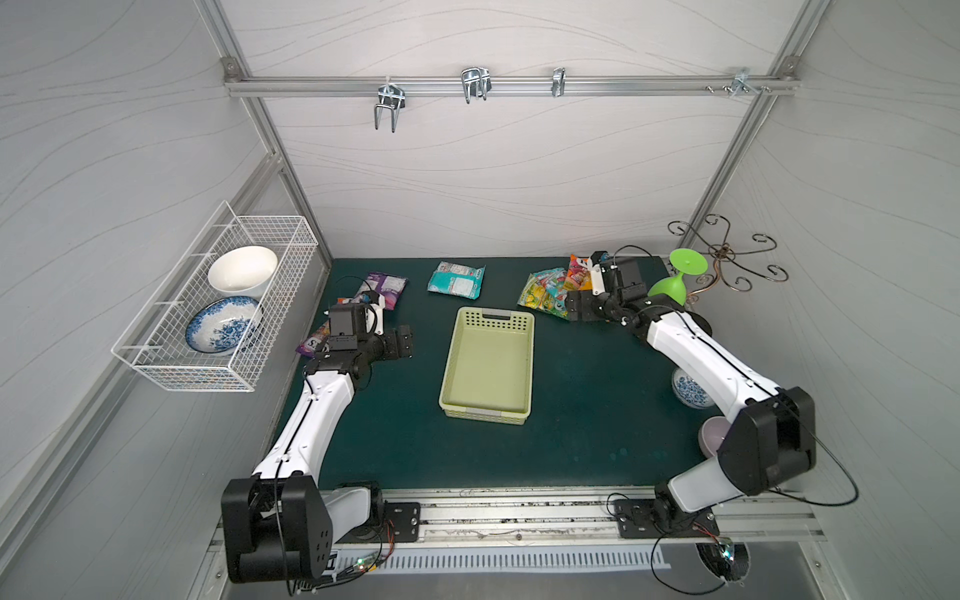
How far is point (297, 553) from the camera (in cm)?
39.8
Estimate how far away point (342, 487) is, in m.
0.644
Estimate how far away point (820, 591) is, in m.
0.688
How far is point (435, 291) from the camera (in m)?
1.152
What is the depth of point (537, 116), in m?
0.912
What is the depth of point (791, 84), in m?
0.809
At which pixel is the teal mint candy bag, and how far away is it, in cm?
(465, 281), 115.6 cm
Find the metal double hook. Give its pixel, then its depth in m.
(390, 96), 0.805 m
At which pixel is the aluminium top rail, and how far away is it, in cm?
(720, 85), 82.2 cm
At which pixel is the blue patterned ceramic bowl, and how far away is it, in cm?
(223, 326), 66.6 cm
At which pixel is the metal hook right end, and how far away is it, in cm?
(744, 77), 79.1 cm
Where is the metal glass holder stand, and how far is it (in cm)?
(725, 255), 81.7 cm
